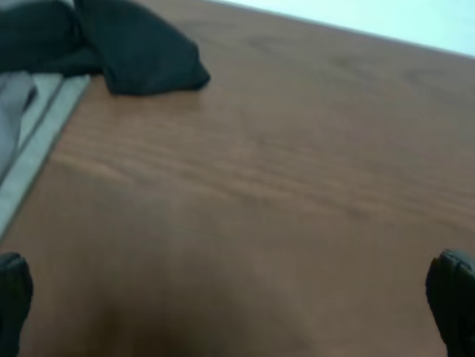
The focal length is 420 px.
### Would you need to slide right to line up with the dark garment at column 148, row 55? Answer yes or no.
no

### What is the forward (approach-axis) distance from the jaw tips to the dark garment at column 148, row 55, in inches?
11.9in

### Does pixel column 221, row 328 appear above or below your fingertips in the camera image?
below

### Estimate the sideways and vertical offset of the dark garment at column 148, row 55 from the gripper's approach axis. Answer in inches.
left by 3.0in, down by 1.5in

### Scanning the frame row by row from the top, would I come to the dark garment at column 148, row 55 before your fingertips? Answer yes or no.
yes

